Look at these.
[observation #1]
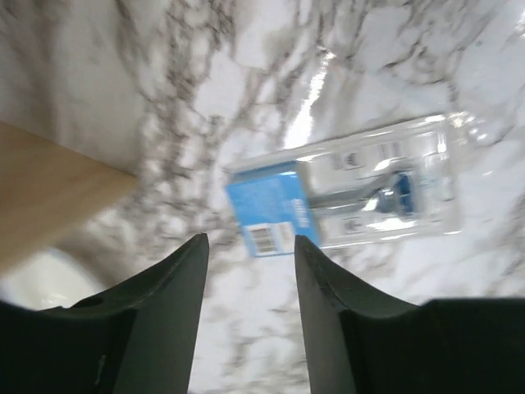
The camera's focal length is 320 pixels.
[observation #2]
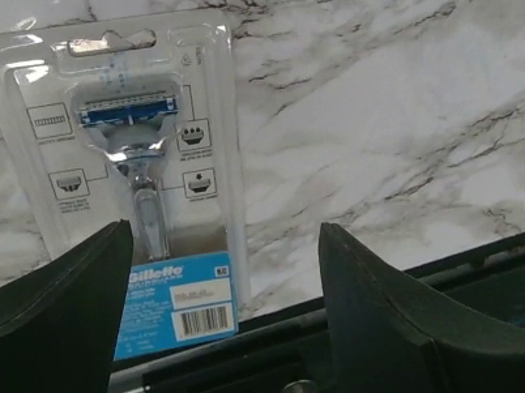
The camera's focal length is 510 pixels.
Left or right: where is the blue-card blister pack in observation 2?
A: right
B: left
B
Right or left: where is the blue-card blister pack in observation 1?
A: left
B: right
B
